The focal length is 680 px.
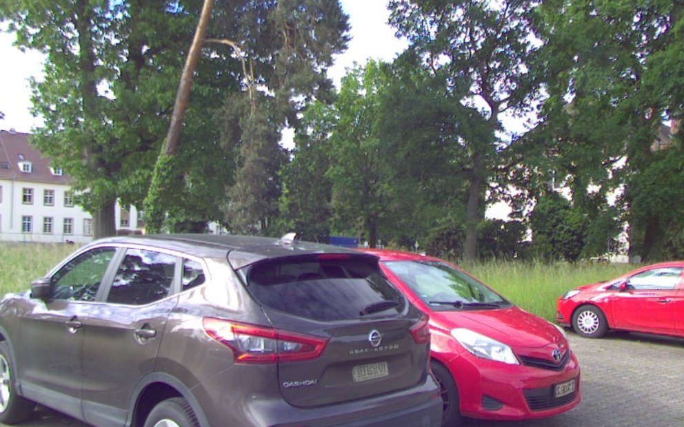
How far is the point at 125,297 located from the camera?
4.37 m

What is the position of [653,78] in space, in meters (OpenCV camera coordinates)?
(17.30, -7.22, 39.93)

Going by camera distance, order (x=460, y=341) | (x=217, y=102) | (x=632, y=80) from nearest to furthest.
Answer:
(x=460, y=341)
(x=217, y=102)
(x=632, y=80)

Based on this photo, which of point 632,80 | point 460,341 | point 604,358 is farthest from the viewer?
point 632,80

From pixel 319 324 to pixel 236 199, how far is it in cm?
2397

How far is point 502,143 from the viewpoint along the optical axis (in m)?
39.1

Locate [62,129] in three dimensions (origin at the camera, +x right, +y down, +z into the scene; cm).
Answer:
(-1270, -367, 3040)

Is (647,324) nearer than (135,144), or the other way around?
(647,324)

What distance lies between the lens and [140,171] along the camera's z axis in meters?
29.8

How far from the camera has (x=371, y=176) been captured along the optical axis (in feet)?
200

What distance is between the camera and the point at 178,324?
12.2 ft

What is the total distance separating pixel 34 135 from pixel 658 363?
28.9 meters

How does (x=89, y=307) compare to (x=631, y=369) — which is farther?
(x=631, y=369)

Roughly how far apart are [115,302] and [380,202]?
57221 mm

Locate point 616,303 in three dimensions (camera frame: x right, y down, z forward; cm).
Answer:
(487, 155, 1251)

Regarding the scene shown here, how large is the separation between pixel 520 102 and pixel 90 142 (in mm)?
24963

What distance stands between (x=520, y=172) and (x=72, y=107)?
2463 centimetres

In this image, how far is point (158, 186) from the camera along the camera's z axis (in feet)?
92.9

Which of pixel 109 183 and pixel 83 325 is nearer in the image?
pixel 83 325

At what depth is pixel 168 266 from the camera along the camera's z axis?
4217 millimetres

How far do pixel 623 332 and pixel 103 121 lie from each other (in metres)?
26.6

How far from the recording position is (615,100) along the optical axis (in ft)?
144

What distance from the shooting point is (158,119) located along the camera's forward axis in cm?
2944
